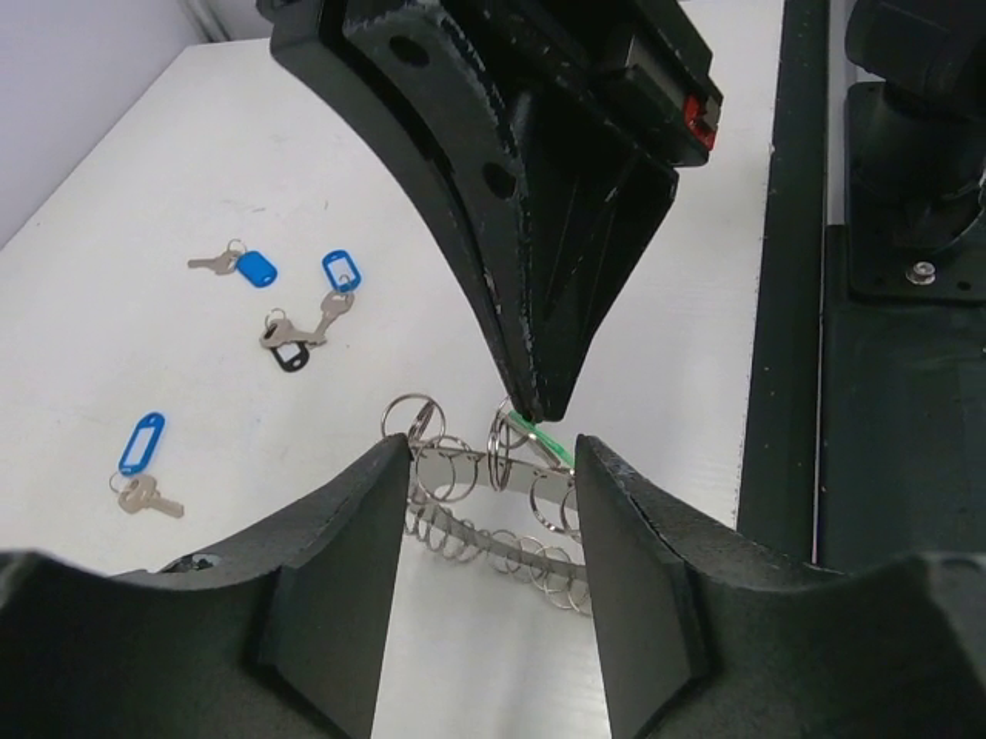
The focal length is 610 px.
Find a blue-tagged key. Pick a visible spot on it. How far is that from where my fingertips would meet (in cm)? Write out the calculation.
Where the fingertips would meet: pixel (489, 448), depth ≈ 14.9 cm
Blue-tagged key: pixel (145, 438), depth ≈ 41.2 cm
Forward = object depth − fingertip depth = 41.2 − 14.9 = 26.3 cm
Right of the fingertips ≈ -23.9 cm
Down from the fingertips ≈ 2.4 cm
Distance = √(forward² + right² + down²) = √(26.3² + (-23.9)² + 2.4²) = 35.6 cm
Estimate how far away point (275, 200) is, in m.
0.530
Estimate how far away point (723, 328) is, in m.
0.360
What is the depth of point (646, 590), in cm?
8.2
